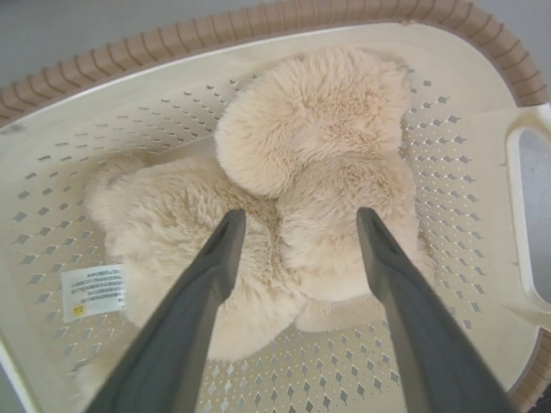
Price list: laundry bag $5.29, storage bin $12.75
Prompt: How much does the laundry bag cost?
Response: $5.29

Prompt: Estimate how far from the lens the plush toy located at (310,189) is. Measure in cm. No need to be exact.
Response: 16 centimeters

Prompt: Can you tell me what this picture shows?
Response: It looks down into a cream-colored perforated basket holding fluffy beige plush items, with two dark gripper fingers reaching in from the bottom of the view.

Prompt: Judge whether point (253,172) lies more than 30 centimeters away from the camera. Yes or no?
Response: no

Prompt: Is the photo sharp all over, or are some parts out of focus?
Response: The contents are fairly clear, but the gripper fingers in the foreground are blurry.

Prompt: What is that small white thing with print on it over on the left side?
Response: A fabric label or tag

